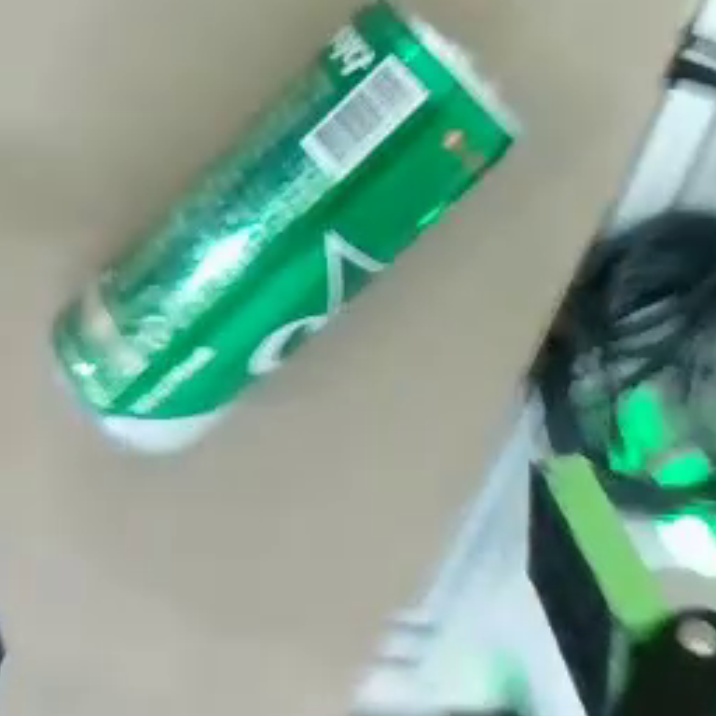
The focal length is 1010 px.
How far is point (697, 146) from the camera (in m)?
0.43
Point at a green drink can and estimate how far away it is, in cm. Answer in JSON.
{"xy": [387, 130], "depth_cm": 23.1}
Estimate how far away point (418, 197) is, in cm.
23.9
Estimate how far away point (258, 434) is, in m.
0.33
